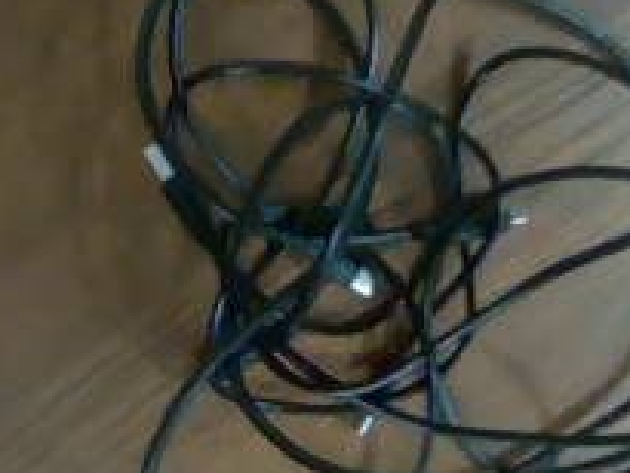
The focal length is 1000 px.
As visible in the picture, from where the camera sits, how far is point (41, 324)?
0.31 metres

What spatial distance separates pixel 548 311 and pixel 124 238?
0.14 m

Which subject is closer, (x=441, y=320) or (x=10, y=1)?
(x=10, y=1)

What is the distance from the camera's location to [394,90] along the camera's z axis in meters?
0.31

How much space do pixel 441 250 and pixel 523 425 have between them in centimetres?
6.6

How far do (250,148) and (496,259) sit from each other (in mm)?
87

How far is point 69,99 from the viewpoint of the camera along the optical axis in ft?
0.99

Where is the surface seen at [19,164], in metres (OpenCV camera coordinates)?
(-0.087, -0.022, 0.301)

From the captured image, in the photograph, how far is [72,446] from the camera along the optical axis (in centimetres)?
31.1

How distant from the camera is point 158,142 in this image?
304 millimetres

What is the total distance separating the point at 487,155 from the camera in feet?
1.04

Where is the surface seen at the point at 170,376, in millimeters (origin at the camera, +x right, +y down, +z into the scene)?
(-44, 43, 313)

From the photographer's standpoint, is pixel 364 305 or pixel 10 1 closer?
pixel 10 1

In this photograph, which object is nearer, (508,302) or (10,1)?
(10,1)

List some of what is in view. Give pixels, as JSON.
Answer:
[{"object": "cables", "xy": [348, 265]}]

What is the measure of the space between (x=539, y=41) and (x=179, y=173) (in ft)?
0.40

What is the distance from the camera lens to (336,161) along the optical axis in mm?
312

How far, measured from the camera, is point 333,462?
319 millimetres
